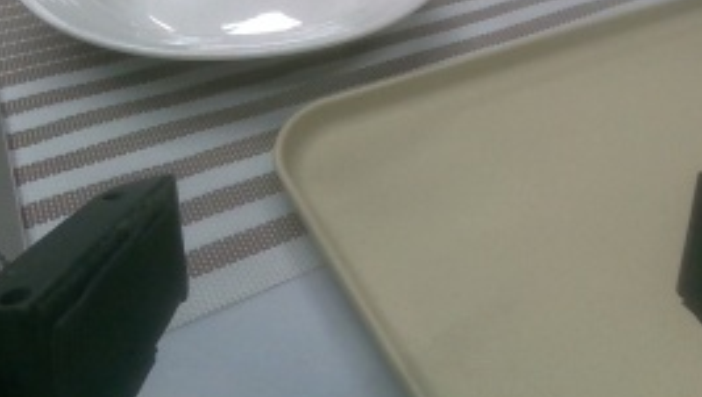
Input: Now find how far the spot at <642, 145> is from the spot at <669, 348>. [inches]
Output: 3.7
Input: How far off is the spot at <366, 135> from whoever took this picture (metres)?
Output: 0.233
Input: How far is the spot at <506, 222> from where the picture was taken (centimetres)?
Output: 20.6
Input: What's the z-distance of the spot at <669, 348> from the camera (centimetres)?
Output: 17.5
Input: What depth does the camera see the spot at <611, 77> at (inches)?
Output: 10.5
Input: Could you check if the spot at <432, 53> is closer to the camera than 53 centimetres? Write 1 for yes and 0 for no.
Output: 1
